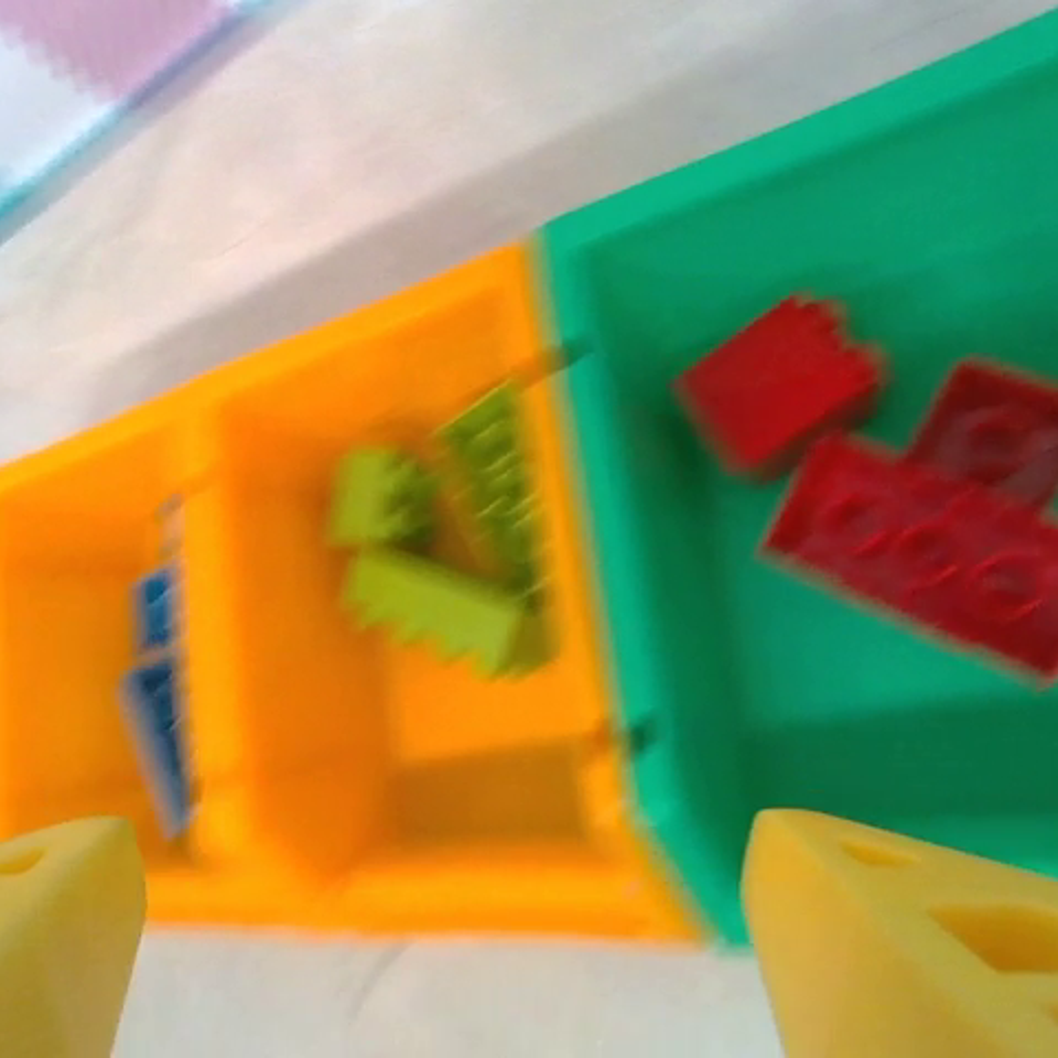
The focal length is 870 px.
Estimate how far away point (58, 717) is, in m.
0.333
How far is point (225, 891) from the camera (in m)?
0.289
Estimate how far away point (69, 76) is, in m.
0.435
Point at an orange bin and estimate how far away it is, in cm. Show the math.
Pixel: (384, 792)
Edge pixels: (215, 372), (354, 928)
Apparent size = sqrt((354 - 215)**2 + (928 - 372)**2) = 573 px
Actual size ~ 17.7 cm
Distance = focal length * actual size / apparent size = 870 * 17.7 / 573 = 26.9 cm
